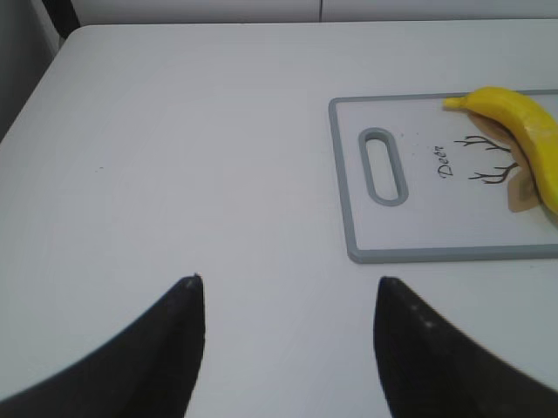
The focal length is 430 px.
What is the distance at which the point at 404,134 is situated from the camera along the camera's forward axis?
484mm

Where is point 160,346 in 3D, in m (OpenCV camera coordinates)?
(-0.024, 0.029, 0.084)

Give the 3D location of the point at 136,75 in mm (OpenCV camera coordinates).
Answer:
(-197, -164, 584)

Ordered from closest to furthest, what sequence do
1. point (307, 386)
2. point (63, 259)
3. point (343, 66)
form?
point (307, 386)
point (63, 259)
point (343, 66)

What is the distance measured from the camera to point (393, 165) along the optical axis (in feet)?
1.49

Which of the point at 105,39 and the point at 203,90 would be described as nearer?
the point at 203,90

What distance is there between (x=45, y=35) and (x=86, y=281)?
50.9 cm

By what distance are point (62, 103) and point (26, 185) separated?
5.43 inches

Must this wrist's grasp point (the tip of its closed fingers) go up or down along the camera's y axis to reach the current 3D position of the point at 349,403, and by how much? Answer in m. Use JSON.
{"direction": "down", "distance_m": 0.120}

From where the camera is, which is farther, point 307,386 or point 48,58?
point 48,58

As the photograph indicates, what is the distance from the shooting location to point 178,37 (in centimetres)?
64.1

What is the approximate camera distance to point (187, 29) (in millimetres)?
656

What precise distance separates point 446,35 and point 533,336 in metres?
0.44

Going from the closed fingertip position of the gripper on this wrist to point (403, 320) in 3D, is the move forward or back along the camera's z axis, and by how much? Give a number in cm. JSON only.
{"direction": "back", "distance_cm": 2.4}

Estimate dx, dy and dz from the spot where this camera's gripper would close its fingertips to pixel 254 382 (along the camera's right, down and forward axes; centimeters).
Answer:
(-2.3, 10.9, 20.7)

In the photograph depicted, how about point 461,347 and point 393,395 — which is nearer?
point 461,347

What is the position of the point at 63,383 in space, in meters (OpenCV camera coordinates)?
(-0.035, 0.030, 0.069)

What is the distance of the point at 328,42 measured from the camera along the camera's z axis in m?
0.62

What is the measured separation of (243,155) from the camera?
480 mm

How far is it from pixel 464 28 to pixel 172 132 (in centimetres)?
44.5

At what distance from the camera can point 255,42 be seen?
0.63 metres

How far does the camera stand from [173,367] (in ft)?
0.30

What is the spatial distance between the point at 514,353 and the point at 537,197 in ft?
0.54

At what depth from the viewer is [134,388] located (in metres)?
0.07

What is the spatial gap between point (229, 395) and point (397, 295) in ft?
0.85

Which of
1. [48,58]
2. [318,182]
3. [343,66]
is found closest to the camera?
[318,182]

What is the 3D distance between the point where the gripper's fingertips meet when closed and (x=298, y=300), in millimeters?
254
